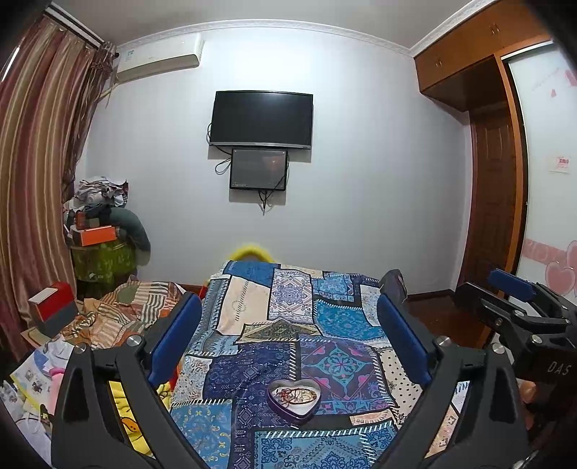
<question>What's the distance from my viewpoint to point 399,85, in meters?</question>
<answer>Around 1.51 m</answer>
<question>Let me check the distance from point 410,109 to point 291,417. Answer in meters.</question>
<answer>Around 2.20 m</answer>
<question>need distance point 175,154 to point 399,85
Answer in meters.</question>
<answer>Around 2.03 m</answer>
